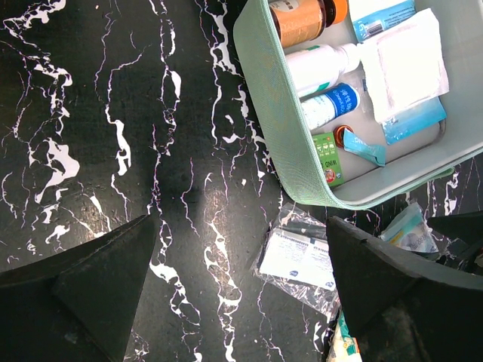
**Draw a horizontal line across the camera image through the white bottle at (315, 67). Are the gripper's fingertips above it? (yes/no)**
no

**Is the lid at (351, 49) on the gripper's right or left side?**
right

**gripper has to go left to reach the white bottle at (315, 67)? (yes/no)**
no

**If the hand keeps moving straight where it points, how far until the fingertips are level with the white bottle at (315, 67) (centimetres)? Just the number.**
18.9

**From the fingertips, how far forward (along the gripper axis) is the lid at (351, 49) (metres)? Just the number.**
0.222

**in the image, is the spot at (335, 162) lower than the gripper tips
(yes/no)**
no

